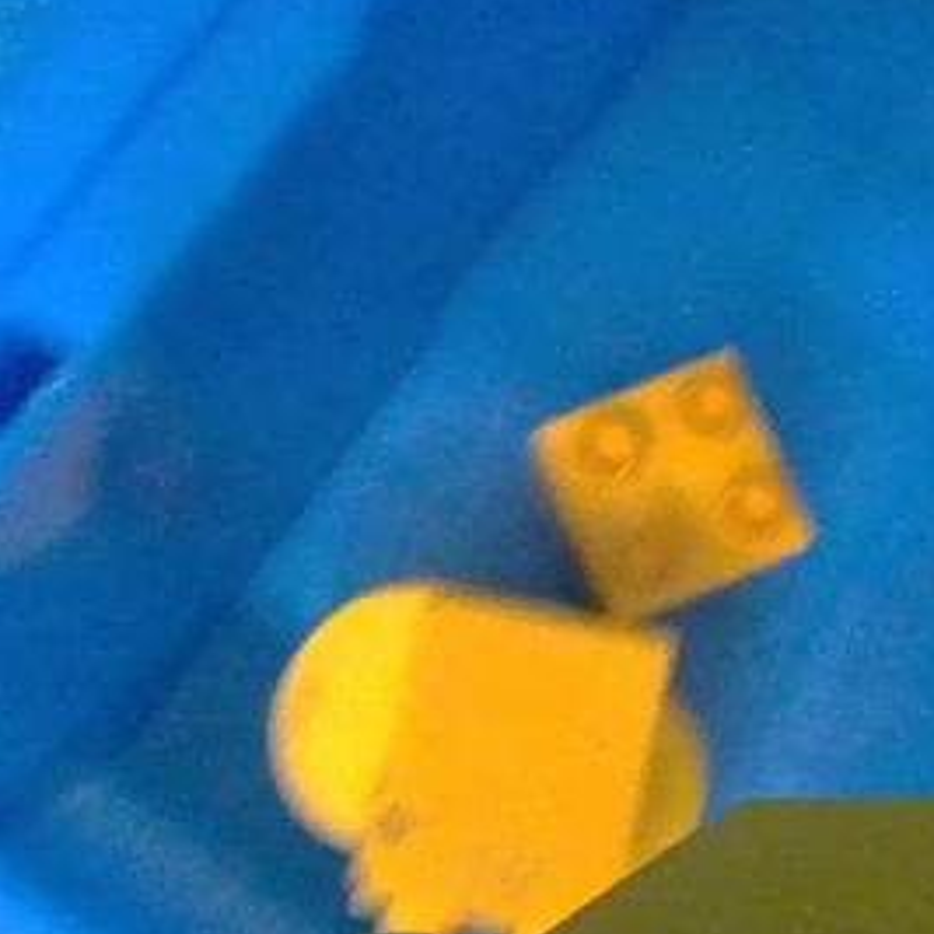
To reach the blurred yellow brick at pixel <473, 767>, which way would the yellow-orange brick at pixel <669, 484> need to slide across the image, right or left?

left

Is the measured width of the yellow-orange brick at pixel <669, 484> below 6 cm?

yes

Relative to the photo, should the blurred yellow brick at pixel <473, 767> be pushed down or up so it arrives at the yellow-orange brick at pixel <669, 484>?

up

